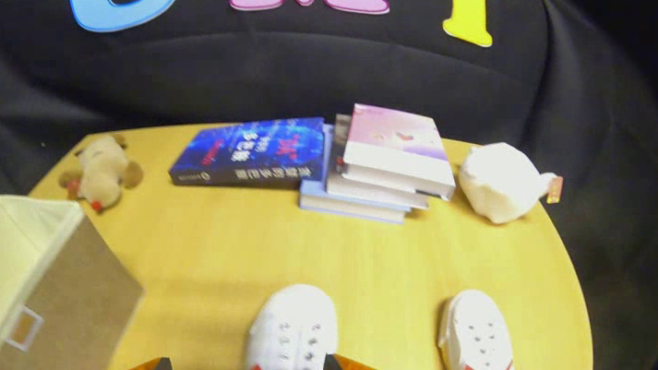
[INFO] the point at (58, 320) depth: 16.0 cm
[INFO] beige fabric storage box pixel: (19, 317)
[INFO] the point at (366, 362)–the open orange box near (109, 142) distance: Can't see any open orange box
